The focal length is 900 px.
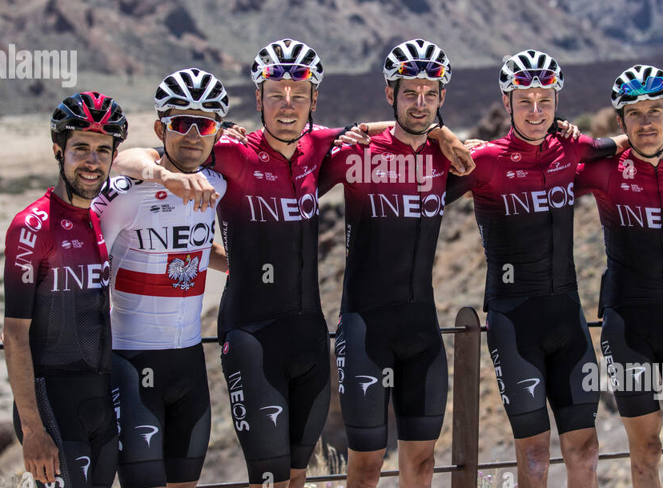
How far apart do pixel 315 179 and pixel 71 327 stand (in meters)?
1.71

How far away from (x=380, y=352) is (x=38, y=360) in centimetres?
189

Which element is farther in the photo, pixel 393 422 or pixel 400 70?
pixel 393 422

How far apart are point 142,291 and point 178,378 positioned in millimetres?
503

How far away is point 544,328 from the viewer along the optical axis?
18.0ft

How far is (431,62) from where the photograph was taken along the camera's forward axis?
217 inches

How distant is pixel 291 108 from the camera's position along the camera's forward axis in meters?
5.32

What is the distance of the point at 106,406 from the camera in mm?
4614

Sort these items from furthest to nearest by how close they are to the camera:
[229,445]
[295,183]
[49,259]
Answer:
[229,445] > [295,183] > [49,259]

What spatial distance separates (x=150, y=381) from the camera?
4818mm

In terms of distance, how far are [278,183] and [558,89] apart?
2097mm

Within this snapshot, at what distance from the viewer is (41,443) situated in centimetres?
434

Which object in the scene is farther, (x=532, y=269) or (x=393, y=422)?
(x=393, y=422)

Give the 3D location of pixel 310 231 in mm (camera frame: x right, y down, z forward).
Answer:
(-124, -77, 5337)

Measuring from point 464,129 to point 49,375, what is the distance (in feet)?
224

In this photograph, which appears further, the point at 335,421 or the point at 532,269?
the point at 335,421

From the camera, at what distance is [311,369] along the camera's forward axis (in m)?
5.20

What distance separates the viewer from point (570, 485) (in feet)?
17.2

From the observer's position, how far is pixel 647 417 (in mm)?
5439

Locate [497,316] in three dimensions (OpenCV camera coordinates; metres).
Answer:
(1.04, 0.46, 5.61)

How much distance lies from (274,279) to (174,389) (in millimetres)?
846

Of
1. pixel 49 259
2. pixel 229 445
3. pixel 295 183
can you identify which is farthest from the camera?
pixel 229 445

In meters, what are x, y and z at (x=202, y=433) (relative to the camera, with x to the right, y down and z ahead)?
(-0.70, 1.02, 4.97)
